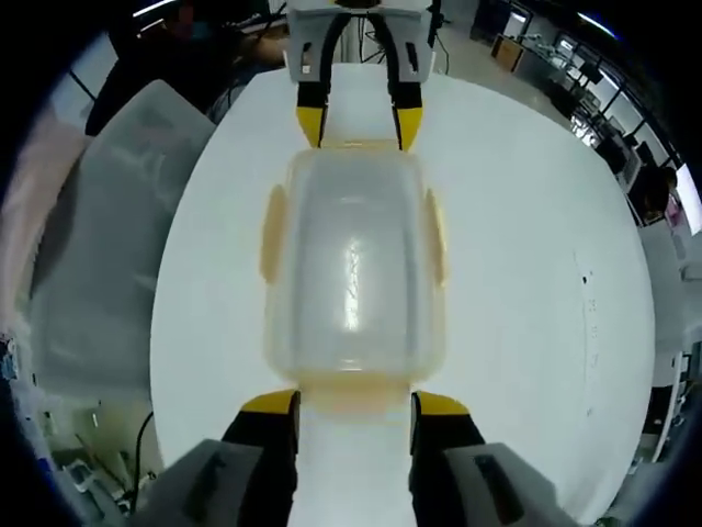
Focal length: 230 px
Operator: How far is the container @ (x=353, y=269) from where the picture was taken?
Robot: 21.4 centimetres.
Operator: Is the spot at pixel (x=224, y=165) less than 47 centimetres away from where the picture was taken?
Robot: Yep.
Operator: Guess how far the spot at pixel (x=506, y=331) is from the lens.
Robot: 19.9 centimetres.
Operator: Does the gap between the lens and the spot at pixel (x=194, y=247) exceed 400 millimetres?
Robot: Nope.
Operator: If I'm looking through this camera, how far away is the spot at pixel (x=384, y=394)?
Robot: 18.4 centimetres.
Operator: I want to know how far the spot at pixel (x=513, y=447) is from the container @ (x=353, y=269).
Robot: 27.7 centimetres.
